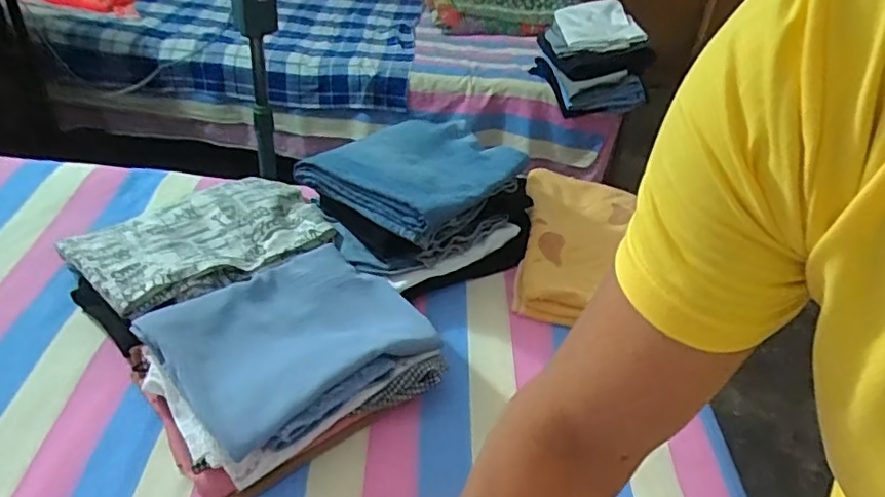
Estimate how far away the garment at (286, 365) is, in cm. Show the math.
Opposite edges: (181, 395), (387, 281)
Physical span: about 26.0 cm
Span in the image = sqrt((387 - 181)^2 + (395 - 281)^2) = 235 px
Focal length: about 600 px
Depth = focal length * physical span / span in the image = 600 * 26.0 / 235 = 66.4 cm
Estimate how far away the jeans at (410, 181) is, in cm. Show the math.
Opposite edges: (294, 175), (526, 156)
Physical span: about 33.4 cm
Span in the image = sqrt((526 - 294)^2 + (175 - 156)^2) = 233 px
Depth = focal length * physical span / span in the image = 600 * 33.4 / 233 = 86.0 cm
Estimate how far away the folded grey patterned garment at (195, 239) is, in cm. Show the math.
Opposite edges: (89, 282), (311, 202)
Physical span: about 31.6 cm
Span in the image = sqrt((311 - 89)^2 + (282 - 202)^2) = 236 px
Depth = focal length * physical span / span in the image = 600 * 31.6 / 236 = 80.3 cm
